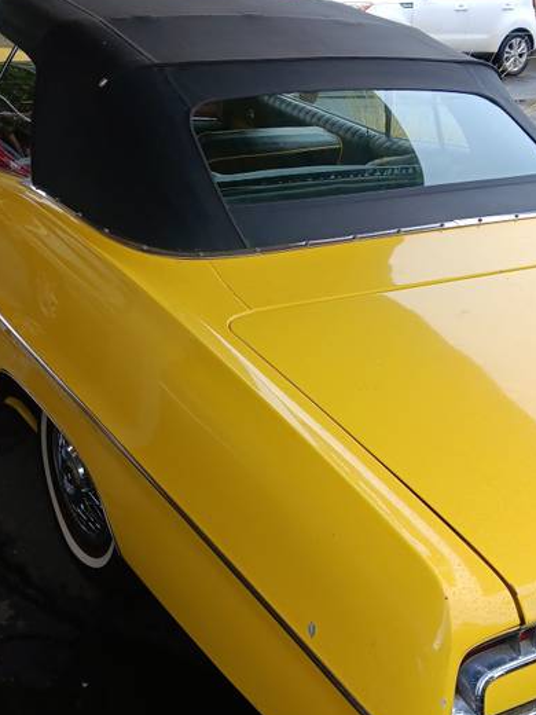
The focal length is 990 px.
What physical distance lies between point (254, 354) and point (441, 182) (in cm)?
123

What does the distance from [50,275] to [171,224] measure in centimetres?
39

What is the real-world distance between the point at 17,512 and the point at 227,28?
66.8 inches

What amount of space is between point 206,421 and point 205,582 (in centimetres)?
33

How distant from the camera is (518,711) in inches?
68.2

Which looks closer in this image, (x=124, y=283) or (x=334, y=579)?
(x=334, y=579)

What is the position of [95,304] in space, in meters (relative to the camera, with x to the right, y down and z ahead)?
(-0.43, -0.13, 2.47)

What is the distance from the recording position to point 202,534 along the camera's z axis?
2.00m

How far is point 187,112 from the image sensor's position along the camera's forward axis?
2.74 m

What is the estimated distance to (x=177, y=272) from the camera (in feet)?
7.96

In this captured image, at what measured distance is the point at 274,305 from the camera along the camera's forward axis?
233 cm

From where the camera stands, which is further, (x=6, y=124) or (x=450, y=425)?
(x=6, y=124)

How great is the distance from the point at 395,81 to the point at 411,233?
24.3 inches

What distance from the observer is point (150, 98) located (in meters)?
2.75

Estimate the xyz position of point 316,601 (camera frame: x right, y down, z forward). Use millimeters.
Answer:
(85, 426, 1720)

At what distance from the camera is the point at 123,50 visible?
113 inches

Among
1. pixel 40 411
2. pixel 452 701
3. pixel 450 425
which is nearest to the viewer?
pixel 452 701

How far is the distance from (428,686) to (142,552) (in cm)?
94

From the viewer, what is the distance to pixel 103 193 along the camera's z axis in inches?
106

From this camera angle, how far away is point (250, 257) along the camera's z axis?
2546 millimetres

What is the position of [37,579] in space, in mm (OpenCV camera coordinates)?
(-692, 667, 2958)

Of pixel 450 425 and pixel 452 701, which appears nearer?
pixel 452 701

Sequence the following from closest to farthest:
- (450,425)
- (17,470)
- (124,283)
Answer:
(450,425), (124,283), (17,470)
